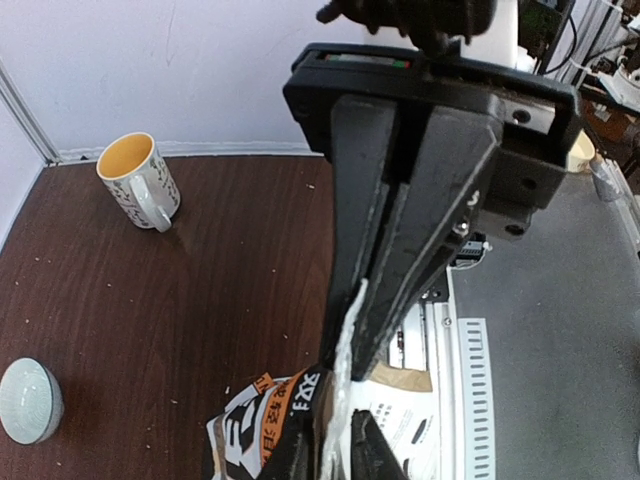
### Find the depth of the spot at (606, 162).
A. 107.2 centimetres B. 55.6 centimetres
B. 55.6 centimetres

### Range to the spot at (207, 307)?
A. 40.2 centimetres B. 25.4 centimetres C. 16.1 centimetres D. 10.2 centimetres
A. 40.2 centimetres

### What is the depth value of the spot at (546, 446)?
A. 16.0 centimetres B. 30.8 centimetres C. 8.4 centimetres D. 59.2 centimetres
B. 30.8 centimetres

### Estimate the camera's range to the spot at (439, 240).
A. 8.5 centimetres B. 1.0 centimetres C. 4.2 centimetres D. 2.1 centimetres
A. 8.5 centimetres

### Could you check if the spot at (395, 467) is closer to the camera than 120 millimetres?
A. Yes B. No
A. Yes

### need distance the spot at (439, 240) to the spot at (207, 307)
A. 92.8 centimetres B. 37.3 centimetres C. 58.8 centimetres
B. 37.3 centimetres

